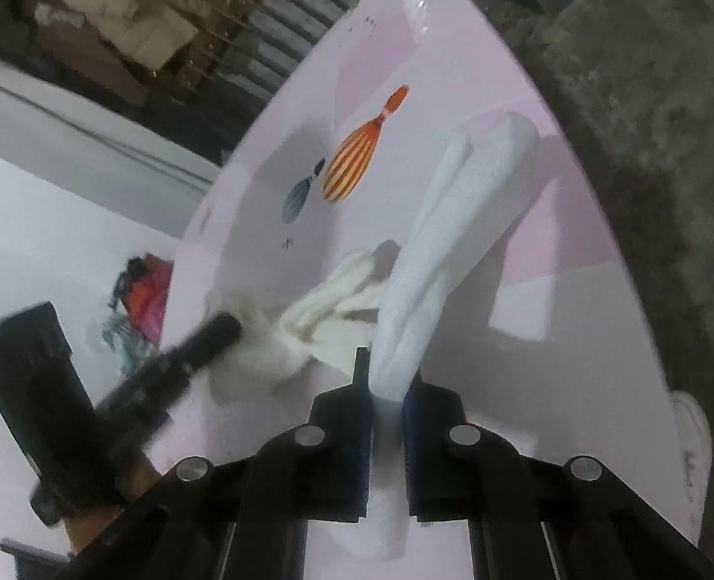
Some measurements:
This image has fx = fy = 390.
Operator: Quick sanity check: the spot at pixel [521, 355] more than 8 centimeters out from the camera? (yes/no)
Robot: yes
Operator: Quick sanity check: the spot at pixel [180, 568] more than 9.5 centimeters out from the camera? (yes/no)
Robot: no
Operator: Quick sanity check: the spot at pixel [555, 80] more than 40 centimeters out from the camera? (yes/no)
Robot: yes
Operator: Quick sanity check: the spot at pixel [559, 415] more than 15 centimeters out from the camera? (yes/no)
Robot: no
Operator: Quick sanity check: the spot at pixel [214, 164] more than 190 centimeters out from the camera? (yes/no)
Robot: no
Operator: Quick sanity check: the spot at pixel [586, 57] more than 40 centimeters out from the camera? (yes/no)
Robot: yes
